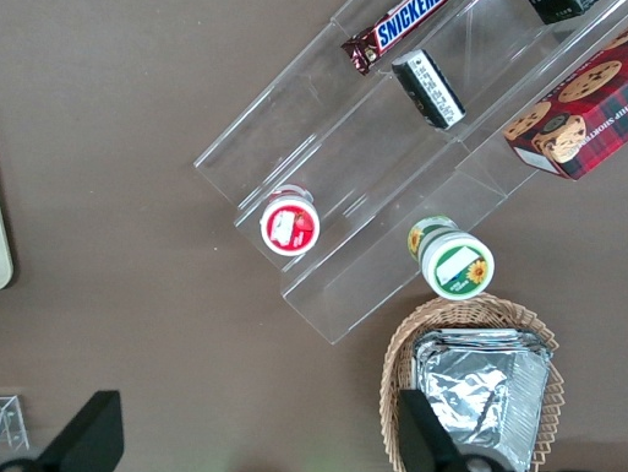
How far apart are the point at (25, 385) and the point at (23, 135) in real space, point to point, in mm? Close to 339 mm.
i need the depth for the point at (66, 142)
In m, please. Around 0.555 m.
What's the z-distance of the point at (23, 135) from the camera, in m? I'd estimate 0.551 m.
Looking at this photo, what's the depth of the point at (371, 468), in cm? I'd say 70.5 cm.
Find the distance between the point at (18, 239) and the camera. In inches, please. Its depth is about 23.2 in.
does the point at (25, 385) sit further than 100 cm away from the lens no
